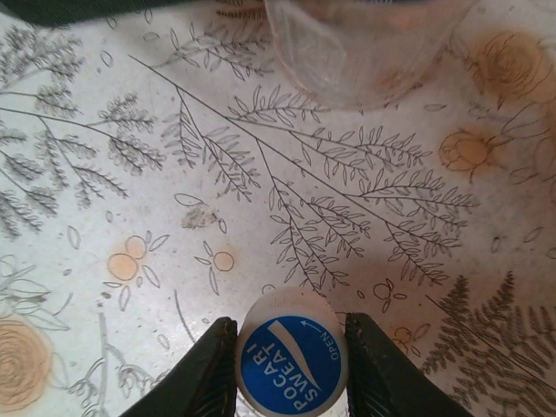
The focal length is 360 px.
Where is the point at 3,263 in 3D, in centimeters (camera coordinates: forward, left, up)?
(14.9, 11.6, -2.3)

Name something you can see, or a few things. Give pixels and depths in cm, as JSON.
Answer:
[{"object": "round blue plastic cap", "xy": [290, 369], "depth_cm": 8.4}]

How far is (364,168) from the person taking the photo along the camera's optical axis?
5.63 inches

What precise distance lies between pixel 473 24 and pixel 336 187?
87 millimetres

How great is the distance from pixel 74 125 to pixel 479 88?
168mm

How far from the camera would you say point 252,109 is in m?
0.146

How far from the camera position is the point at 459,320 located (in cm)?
13.9

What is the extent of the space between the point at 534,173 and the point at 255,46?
0.407 ft

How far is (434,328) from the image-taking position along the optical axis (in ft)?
0.458

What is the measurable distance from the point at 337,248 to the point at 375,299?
2.6cm

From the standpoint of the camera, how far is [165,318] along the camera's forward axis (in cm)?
14.5

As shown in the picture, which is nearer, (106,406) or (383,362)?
(383,362)

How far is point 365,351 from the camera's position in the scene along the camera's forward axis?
7.0cm

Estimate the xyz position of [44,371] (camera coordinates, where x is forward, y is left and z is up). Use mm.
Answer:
(147, 98, -68)

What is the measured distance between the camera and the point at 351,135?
144mm

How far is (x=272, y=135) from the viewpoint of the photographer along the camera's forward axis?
14.5 centimetres

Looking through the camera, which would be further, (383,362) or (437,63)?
(437,63)

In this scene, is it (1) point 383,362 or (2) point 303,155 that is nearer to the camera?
(1) point 383,362
